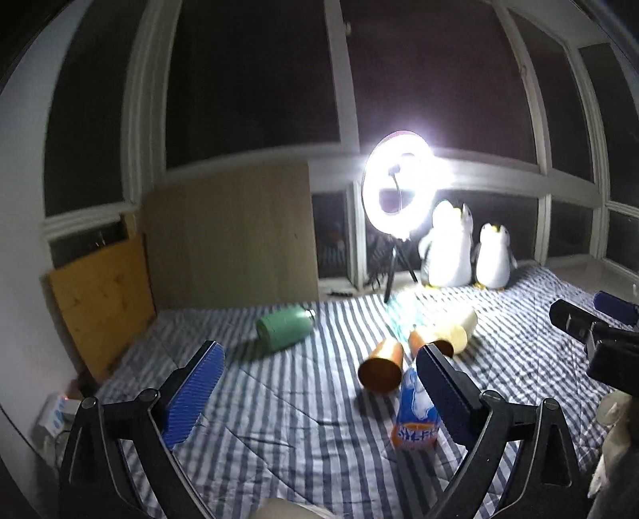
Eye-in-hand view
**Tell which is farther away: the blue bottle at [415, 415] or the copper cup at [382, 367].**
the copper cup

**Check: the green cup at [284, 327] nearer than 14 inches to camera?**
no

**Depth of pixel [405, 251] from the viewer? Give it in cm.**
about 81.9 centimetres

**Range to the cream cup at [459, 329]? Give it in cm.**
about 41.6 centimetres

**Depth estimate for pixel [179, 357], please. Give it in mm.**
about 487 millimetres

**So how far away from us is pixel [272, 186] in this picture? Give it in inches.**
about 26.5 inches

